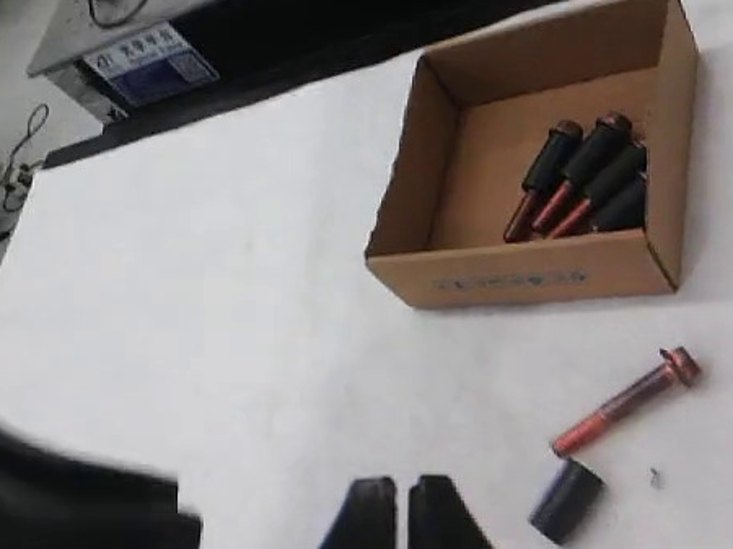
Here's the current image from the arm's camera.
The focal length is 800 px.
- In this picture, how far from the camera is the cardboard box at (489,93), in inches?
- 18 in
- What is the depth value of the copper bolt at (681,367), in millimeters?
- 330 mm
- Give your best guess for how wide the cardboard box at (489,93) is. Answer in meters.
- 0.15 m
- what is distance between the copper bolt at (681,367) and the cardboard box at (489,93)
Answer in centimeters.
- 21 cm
